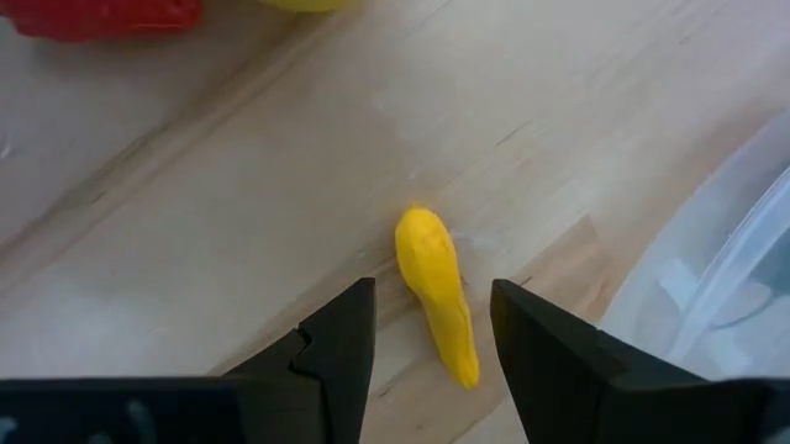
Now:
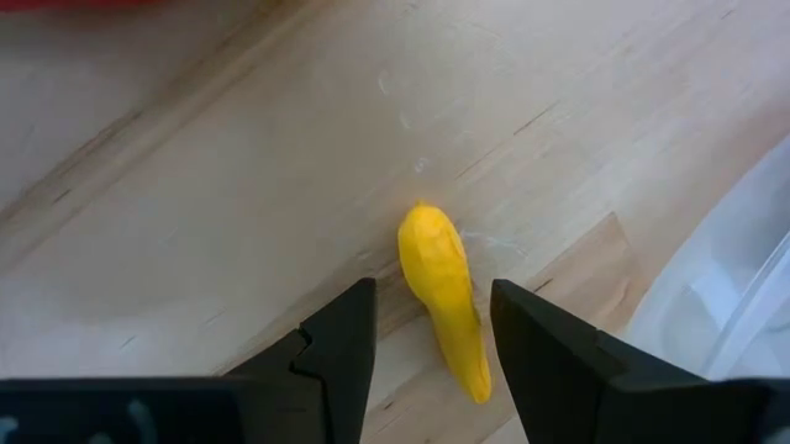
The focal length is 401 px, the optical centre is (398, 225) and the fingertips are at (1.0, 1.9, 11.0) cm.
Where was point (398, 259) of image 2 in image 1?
[394, 257]
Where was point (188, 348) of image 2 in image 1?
[193, 341]
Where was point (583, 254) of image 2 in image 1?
[560, 253]
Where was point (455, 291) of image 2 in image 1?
[447, 287]
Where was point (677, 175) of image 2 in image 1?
[642, 182]
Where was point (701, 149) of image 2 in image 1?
[663, 159]
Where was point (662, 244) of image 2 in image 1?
[632, 244]
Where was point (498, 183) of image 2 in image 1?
[482, 188]
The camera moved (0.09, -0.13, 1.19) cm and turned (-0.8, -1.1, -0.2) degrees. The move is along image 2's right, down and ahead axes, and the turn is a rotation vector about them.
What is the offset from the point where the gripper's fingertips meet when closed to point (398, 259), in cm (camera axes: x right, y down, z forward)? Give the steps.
Same point in image 1: (394, 257)
Lens distortion: small
Corrected for the turn = (394, 257) rotated by (0.8, 1.1, 0.2) degrees = (402, 251)
Disparity in y = 251 - 259 = -8 px, too small to triangulate
Depth ≈ 10.8 cm
Right of the camera = (x - centre x) · depth / focal length = (398 - 398) · 10.8 / 401 = 0.0 cm
Down from the camera = (y - centre y) · depth / focal length = (259 - 225) · 10.8 / 401 = 0.9 cm
From the fingertips = (right, down, depth) - fingertips = (0.0, 0.9, 10.8) - (1.0, 1.9, 11.0) = (-1.0, -1.0, -0.2) cm
Would closing now pinch that exact spot? yes
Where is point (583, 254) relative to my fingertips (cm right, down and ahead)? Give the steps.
Same point in image 1: (560, 253)
Lens distortion: small
Corrected for the turn = (560, 253) rotated by (0.8, 1.1, 0.2) degrees = (569, 248)
Disparity in x = 569 - 583 = -14 px
Pixels from centre = 569 - 398 = 171 px
Depth = (focal length · move right - pixels from centre · move ahead) / disparity = (401 · 0.09 - 171 · 1.19) / (-14) = (36.09 - 203.49) / (-14) = -167.4 / (-14) = 12.0 cm
Right of the camera = (x - centre x) · depth / focal length = (583 - 398) · 12.0 / 401 = 5.5 cm
Down from the camera = (y - centre y) · depth / focal length = (254 - 225) · 12.0 / 401 = 0.9 cm
From the fingertips = (right, down, depth) - fingertips = (5.5, 0.9, 12.0) - (1.0, 1.9, 11.0) = (4.5, -1.0, 1.0) cm
Would closing now pinch that exact spot? maybe
